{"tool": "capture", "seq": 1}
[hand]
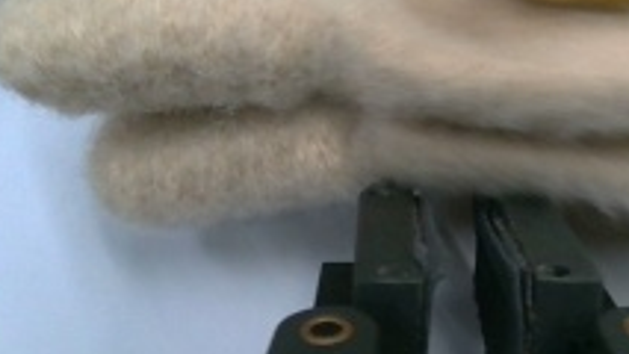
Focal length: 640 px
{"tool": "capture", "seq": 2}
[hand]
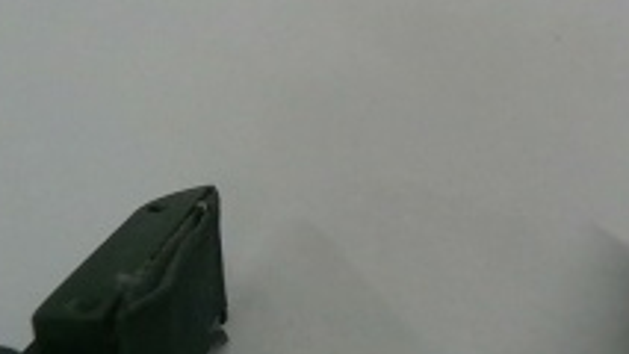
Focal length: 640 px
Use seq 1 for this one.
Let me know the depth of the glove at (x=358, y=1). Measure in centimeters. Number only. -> 8.8
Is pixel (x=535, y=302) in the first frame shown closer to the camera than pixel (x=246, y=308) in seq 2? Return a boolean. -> True
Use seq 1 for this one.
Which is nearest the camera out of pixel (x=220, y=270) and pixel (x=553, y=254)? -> pixel (x=553, y=254)
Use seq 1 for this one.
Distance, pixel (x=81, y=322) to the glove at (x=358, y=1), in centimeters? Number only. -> 9.3
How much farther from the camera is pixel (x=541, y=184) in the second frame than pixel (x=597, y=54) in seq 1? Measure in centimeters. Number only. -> 3.2
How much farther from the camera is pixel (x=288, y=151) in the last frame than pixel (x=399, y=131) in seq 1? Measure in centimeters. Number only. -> 3.0
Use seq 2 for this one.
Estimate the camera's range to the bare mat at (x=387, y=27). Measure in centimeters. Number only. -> 13.6
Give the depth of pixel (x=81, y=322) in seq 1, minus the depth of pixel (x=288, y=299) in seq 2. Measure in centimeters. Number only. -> 3.3
